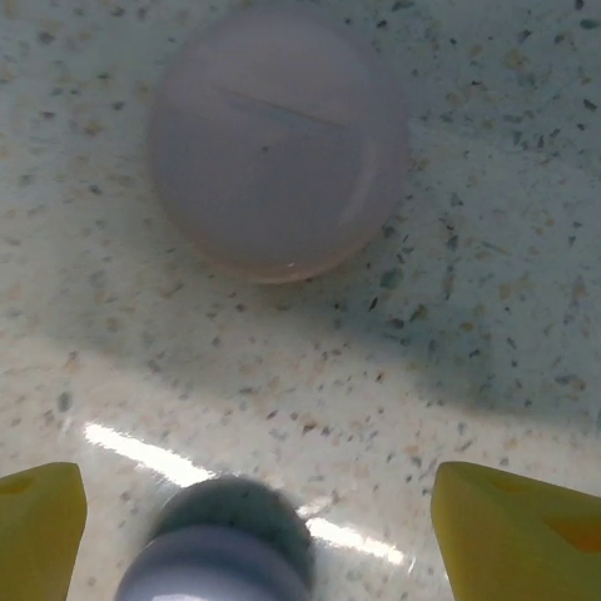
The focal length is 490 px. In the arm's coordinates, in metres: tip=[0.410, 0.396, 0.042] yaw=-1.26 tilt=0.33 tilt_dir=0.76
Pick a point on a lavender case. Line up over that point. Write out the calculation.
Lavender case: at (217, 556)
Spot straight below the gripper: (271, 433)
Offset right in the image ~ -0.010 m
Offset up in the image ~ -0.024 m
Image right, in the arm's axes = (cos(yaw), sin(yaw)) = (cos(-1.26), sin(-1.26)) = (0.306, -0.952)
Image up, in the arm's axes = (-sin(yaw), cos(yaw)) = (0.952, 0.306)
Move = offset right * image right + offset up * image up = -0.010 * (0.306, -0.952) + (-0.024) * (0.952, 0.306) = (-0.026, 0.002) m
Goal = tip + move = (0.410, 0.396) + (-0.026, 0.002) = (0.384, 0.398) m
Length of the move = sqrt((-0.026)**2 + 0.002**2) = 0.026 m
Lined up before moving (within 0.02 m)? 0.026 >= 0.02, so no
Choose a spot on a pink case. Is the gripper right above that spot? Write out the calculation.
Pink case: at (279, 139)
Spot straight below the gripper: (271, 433)
Offset right in the image ~ 0.005 m
Offset up in the image ~ 0.064 m
Image right, in the arm's axes = (cos(yaw), sin(yaw)) = (cos(-1.26), sin(-1.26)) = (0.306, -0.952)
Image up, in the arm's axes = (-sin(yaw), cos(yaw)) = (0.952, 0.306)
Move = offset right * image right + offset up * image up = 0.005 * (0.306, -0.952) + 0.064 * (0.952, 0.306) = (0.062, 0.015) m
Goal = tip + move = (0.410, 0.396) + (0.062, 0.015) = (0.472, 0.411) m
Length of the move = sqrt(0.062**2 + 0.015**2) = 0.064 m
Lined up (within 0.02 m)? 0.064 >= 0.02, so no
